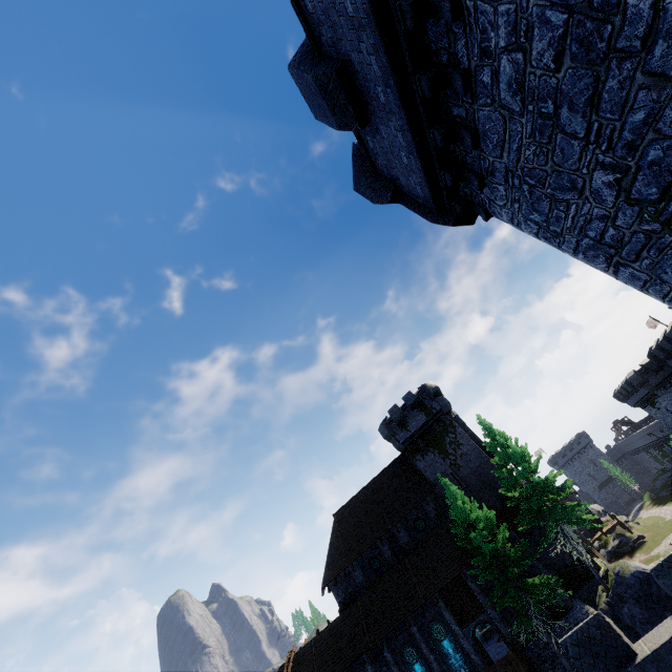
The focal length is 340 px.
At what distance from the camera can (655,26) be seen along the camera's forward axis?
298 cm

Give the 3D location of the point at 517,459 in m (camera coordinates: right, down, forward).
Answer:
(13.85, 9.43, 25.69)

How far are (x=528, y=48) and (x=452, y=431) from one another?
113 ft

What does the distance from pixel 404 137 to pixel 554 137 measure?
3.12 meters

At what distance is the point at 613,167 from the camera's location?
4297 mm

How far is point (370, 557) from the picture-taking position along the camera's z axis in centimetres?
3344

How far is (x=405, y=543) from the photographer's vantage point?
32344 millimetres

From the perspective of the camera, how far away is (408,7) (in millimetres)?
4512

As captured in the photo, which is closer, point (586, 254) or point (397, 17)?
point (397, 17)

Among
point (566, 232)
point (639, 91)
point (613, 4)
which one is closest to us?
point (613, 4)

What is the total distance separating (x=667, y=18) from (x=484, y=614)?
34019 millimetres

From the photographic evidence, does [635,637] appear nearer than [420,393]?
Yes

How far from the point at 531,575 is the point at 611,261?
29.3 m

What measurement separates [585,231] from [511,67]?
2793 mm

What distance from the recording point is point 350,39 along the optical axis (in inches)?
233

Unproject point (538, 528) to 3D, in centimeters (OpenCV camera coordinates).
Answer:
(1710, 1630, 2842)

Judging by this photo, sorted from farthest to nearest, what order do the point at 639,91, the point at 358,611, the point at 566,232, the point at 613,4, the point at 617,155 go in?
the point at 358,611 → the point at 566,232 → the point at 617,155 → the point at 639,91 → the point at 613,4

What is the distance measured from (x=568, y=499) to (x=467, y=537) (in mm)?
49460

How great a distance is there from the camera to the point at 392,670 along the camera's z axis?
88.2 ft

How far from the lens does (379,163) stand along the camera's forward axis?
29.5 feet

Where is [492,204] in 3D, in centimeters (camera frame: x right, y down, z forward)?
(328, -276, 703)

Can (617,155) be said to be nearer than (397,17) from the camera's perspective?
Yes

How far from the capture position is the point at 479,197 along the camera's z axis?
286 inches
